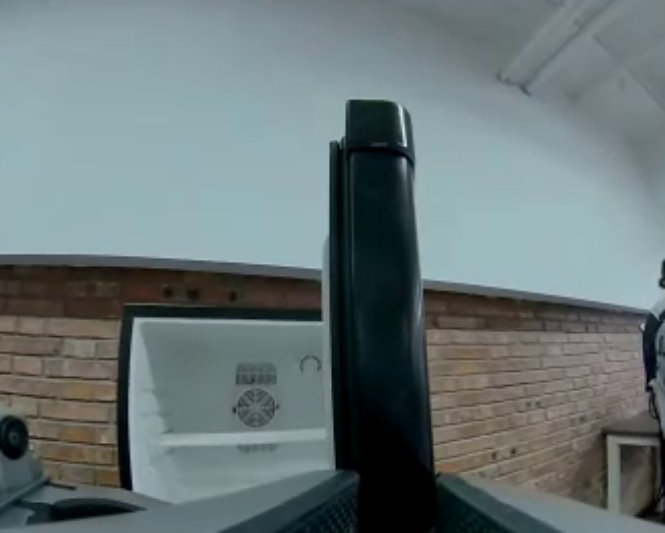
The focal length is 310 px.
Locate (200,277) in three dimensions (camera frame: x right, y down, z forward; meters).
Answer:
(-0.406, 0.026, 0.946)

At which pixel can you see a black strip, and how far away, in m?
(379, 342), 0.108 m

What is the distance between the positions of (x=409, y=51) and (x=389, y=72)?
0.261 meters

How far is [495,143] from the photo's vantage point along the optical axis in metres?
1.320

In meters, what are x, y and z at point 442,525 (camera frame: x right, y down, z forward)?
(0.034, 0.088, 0.077)

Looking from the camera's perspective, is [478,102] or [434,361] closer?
[434,361]

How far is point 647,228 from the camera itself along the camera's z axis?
1.588 m

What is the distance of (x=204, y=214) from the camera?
87.9 centimetres

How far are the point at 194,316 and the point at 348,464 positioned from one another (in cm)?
45.0

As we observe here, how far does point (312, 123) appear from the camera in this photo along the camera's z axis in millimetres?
1080

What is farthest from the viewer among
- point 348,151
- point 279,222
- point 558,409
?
point 558,409

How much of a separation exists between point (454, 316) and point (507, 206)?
550mm

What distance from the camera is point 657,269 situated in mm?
1470

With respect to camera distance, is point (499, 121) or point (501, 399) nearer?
point (501, 399)

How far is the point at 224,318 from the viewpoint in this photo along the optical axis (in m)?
0.490

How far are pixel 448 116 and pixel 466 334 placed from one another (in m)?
0.967

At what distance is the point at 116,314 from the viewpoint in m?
0.854

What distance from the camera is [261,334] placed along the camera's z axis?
1.806ft

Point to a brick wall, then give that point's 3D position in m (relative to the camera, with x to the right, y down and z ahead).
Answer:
(537, 383), at (0.871, 0.484, 1.061)
